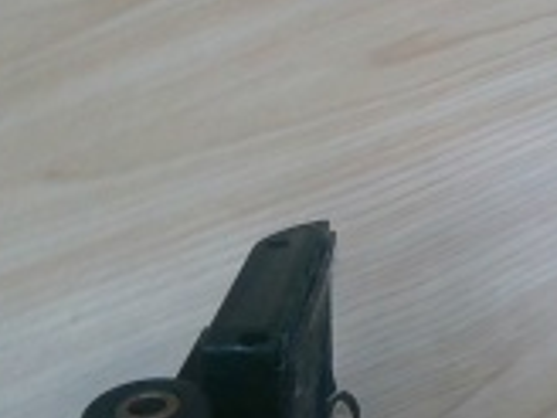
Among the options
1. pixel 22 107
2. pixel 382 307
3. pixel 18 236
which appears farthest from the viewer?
pixel 22 107

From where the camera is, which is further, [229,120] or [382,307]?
[229,120]

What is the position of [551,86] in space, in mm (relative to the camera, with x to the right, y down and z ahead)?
(76, -34, 198)

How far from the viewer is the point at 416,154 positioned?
0.191 m

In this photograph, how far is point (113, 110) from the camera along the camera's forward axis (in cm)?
20.9

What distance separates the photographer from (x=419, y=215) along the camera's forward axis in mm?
181

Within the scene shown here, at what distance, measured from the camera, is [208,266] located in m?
0.181

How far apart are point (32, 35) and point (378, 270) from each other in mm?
123

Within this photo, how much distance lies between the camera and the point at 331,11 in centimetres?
22.1

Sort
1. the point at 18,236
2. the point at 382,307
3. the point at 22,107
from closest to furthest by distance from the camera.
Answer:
the point at 382,307 → the point at 18,236 → the point at 22,107

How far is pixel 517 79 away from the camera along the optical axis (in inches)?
7.89

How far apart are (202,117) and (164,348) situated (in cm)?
6.6

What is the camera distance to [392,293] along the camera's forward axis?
17.1cm

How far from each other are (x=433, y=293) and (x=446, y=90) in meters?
0.062

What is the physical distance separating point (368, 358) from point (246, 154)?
64 mm

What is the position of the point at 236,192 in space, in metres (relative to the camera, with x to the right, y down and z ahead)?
(-0.010, -0.004, 0.191)

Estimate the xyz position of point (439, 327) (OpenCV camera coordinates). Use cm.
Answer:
(3.7, 2.7, 16.5)

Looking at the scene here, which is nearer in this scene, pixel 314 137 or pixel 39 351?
pixel 39 351

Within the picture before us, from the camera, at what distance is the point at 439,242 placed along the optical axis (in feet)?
0.580

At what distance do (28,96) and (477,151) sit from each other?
12.2 cm

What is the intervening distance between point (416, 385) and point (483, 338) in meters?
0.019

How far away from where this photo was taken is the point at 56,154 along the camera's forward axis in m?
0.203

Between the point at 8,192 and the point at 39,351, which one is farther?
the point at 8,192
